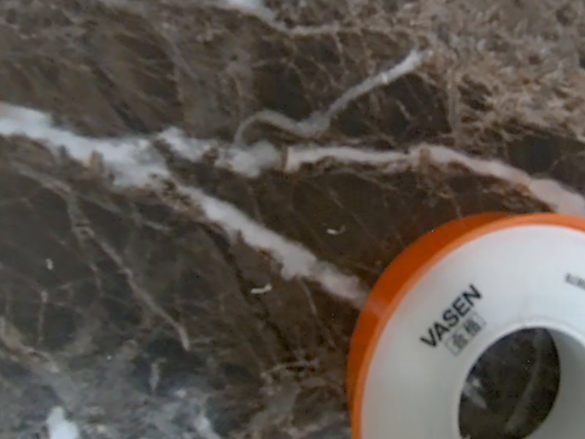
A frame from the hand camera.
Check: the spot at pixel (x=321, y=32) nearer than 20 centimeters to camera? Yes
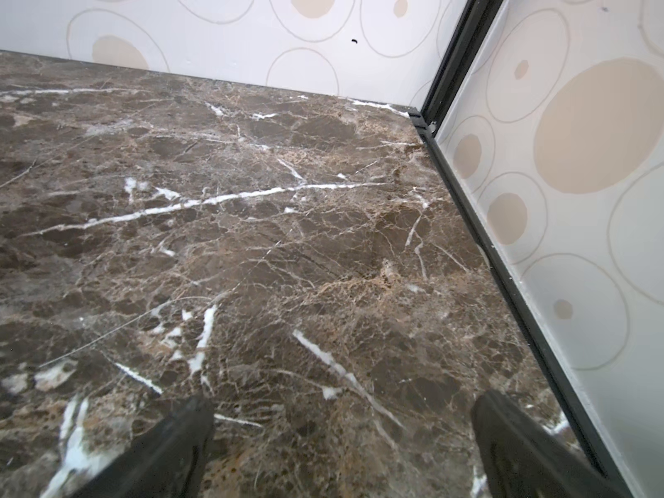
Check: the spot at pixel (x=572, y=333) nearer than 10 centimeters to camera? No
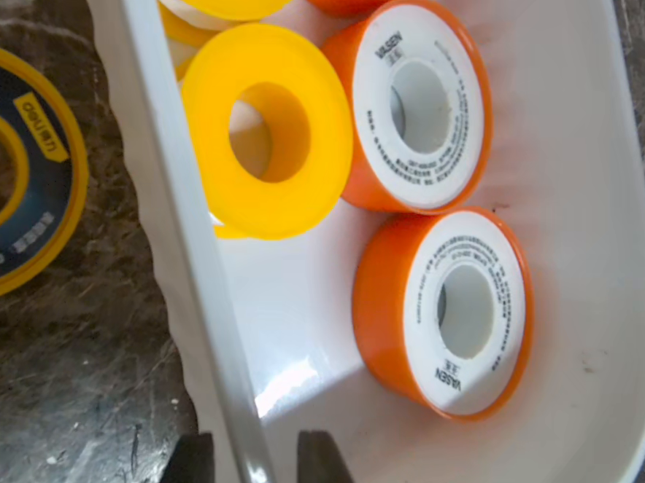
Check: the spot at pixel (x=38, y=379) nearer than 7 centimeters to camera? No
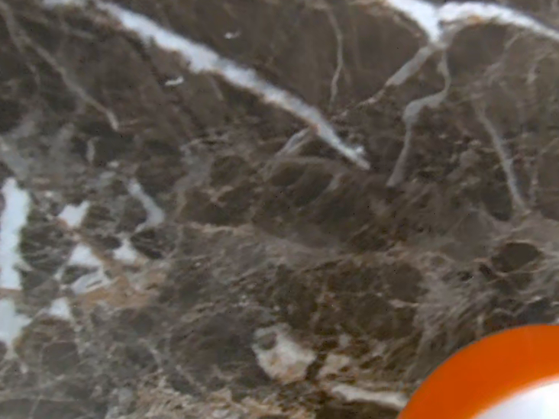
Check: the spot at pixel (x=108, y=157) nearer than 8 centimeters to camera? No
